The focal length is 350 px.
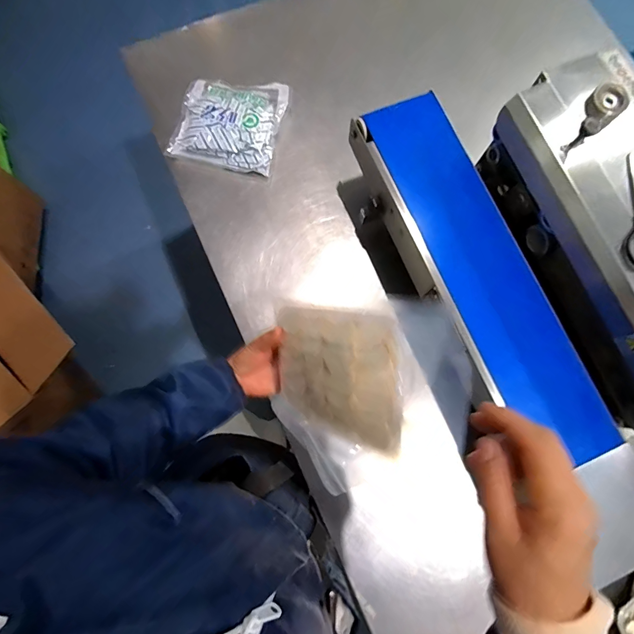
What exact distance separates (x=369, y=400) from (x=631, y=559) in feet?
1.537

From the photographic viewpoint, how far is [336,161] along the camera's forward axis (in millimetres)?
748

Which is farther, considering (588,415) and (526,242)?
(526,242)

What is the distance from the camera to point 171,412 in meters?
0.409

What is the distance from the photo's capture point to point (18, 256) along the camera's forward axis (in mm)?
1212

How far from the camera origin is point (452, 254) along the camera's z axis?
588 mm

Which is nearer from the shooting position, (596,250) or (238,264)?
(596,250)

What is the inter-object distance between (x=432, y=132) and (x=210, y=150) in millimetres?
422

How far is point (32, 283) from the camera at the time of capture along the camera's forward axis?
128.8 cm

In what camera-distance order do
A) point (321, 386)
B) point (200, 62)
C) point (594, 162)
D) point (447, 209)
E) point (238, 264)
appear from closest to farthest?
point (321, 386)
point (594, 162)
point (447, 209)
point (238, 264)
point (200, 62)

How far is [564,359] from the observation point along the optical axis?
1.672 feet

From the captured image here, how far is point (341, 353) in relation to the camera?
0.346m

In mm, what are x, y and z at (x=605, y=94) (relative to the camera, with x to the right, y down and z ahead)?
(380, -293, 461)

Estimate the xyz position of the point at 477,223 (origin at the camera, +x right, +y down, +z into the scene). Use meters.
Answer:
(0.262, -0.151, 0.570)

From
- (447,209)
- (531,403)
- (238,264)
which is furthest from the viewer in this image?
(238,264)

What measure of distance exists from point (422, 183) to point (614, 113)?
0.256m

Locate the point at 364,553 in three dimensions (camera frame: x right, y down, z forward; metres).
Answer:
(0.080, 0.398, 0.586)

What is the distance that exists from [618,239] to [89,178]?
185.8 cm

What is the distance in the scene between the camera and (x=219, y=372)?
454mm

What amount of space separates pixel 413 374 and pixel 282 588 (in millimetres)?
440

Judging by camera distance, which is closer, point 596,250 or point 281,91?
point 596,250

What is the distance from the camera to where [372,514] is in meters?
0.598

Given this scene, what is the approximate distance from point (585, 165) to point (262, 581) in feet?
1.960
